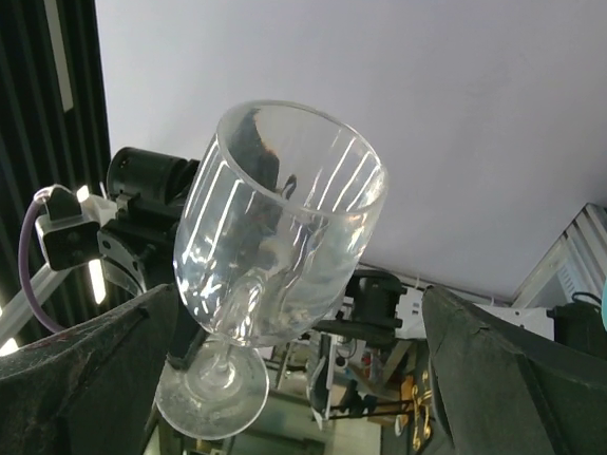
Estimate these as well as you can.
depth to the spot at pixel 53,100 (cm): 225.0
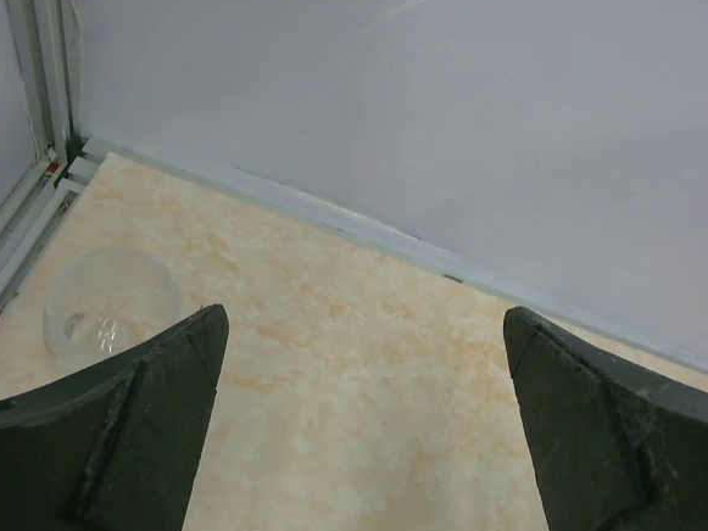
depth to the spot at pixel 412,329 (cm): 51.3
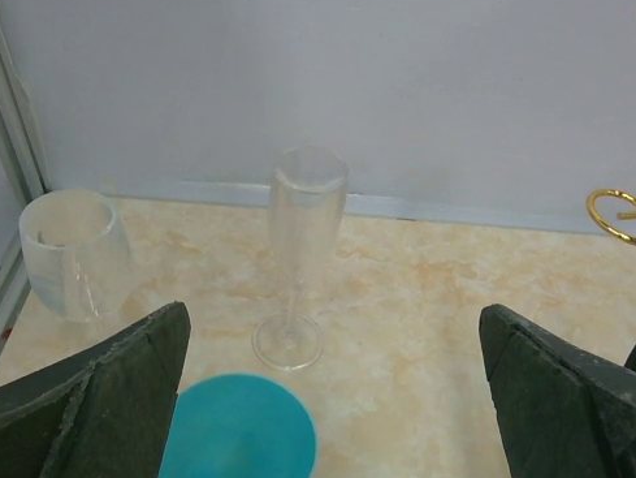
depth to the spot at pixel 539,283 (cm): 59.4
